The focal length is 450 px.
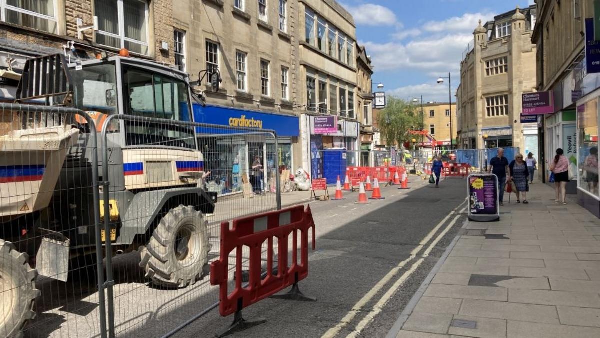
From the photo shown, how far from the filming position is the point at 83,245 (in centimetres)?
488

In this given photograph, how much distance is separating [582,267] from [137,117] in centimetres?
637

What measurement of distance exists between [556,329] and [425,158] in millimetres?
37608

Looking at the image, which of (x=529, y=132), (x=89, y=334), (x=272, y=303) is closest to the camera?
(x=89, y=334)

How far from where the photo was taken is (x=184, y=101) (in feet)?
23.1

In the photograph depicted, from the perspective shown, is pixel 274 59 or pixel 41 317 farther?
pixel 274 59

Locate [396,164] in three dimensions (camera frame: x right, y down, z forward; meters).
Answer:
(6.55, -0.30, 30.56)

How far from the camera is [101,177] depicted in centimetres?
502

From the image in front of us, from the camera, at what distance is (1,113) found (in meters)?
4.14

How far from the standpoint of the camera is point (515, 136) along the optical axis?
147 ft

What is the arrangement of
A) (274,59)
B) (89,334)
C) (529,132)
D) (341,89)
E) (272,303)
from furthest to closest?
(529,132) > (341,89) > (274,59) > (272,303) > (89,334)

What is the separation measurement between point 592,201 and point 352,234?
6589 mm

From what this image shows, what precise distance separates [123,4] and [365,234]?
10249 mm

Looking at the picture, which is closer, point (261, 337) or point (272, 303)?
point (261, 337)

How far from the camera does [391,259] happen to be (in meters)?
7.56

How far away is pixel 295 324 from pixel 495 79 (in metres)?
48.4

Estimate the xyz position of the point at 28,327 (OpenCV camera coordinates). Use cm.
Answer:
(-236, 137, 392)

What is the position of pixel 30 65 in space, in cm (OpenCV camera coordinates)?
(-339, -130, 568)

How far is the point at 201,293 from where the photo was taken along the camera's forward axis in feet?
18.7

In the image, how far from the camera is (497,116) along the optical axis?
4712cm

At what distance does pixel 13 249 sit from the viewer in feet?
12.3

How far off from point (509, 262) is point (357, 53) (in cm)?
3516
